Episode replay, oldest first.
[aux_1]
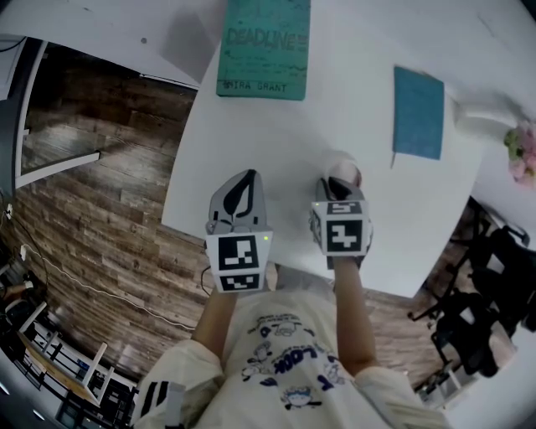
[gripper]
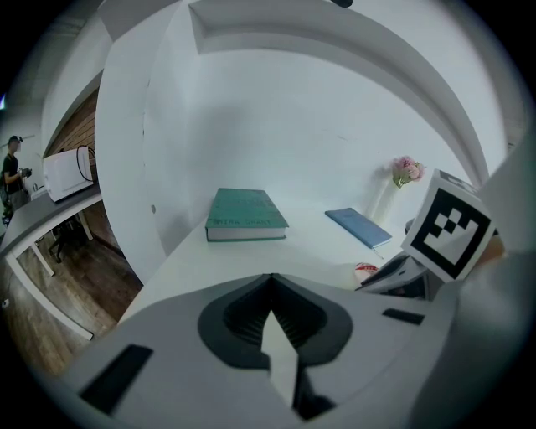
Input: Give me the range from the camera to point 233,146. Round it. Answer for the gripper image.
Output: About 15 inches.
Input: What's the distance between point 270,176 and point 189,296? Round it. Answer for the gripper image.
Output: Approximately 16 inches.
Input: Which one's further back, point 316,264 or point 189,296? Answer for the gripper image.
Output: Looks like point 316,264.
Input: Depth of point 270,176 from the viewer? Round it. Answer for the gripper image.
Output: Looks like 17 inches.
